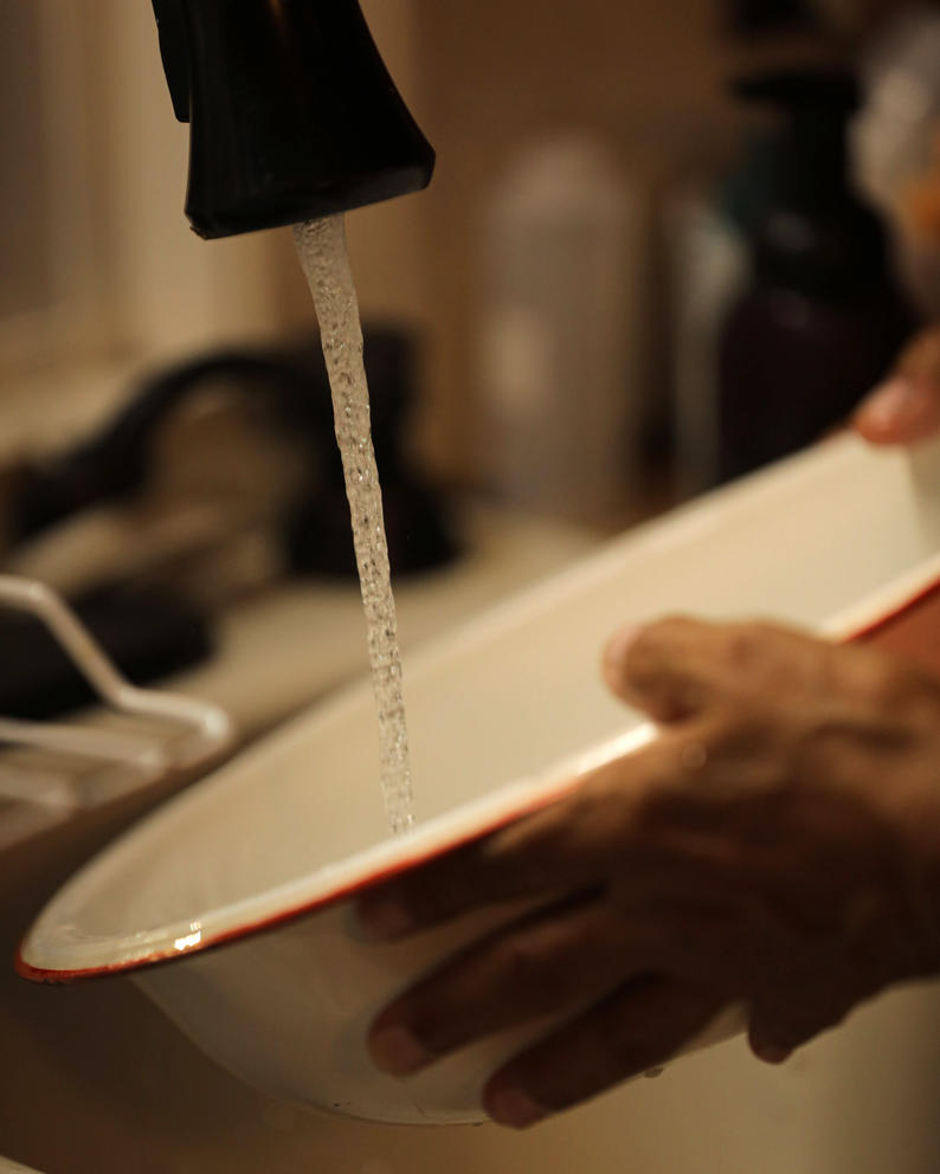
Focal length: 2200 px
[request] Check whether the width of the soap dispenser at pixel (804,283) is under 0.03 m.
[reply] nope
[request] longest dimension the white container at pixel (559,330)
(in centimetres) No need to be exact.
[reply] Probably 19 cm.
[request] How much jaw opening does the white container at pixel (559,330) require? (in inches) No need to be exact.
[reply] Around 3 in, I'd say.
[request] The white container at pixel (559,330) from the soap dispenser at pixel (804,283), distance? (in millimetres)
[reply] Roughly 206 mm.
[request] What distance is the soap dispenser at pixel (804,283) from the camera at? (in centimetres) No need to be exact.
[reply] Roughly 94 cm from the viewpoint.
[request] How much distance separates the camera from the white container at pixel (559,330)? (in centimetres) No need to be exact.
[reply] Approximately 112 cm.
